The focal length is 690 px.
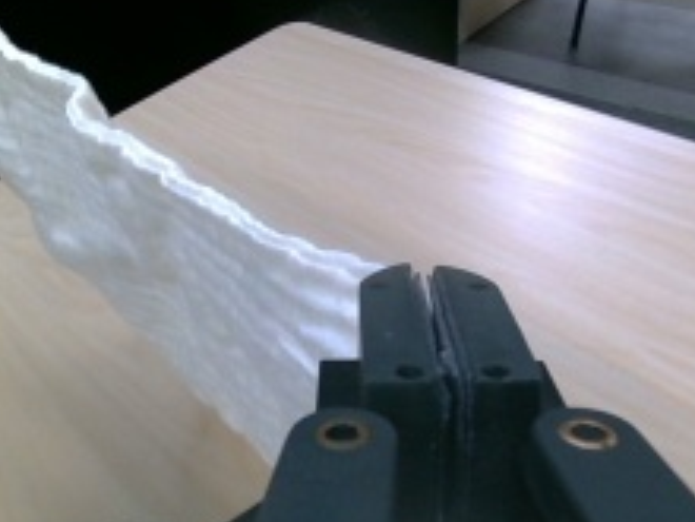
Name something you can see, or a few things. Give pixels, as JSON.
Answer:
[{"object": "cloth", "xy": [150, 242]}]

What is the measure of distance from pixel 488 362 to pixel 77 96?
0.550 feet

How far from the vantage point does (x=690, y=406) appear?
315 mm

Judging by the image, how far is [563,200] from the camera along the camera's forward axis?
441 mm

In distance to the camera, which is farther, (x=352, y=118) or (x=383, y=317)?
(x=352, y=118)

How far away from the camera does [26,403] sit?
401 mm

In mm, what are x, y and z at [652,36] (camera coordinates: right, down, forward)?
(849, -624, 1902)

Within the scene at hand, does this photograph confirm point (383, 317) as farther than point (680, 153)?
No

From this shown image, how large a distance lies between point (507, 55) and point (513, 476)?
2046 millimetres

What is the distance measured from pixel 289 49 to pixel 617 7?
1.71 m

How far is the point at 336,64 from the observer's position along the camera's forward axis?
639mm

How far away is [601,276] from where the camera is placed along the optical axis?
1.266 ft

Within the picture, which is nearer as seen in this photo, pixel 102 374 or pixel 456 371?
pixel 456 371

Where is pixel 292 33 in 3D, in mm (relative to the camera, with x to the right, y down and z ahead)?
(-56, -234, 715)

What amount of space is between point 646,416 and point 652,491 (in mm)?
285

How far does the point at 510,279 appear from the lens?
39.8 centimetres

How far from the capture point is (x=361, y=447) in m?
0.07

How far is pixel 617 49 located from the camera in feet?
6.19
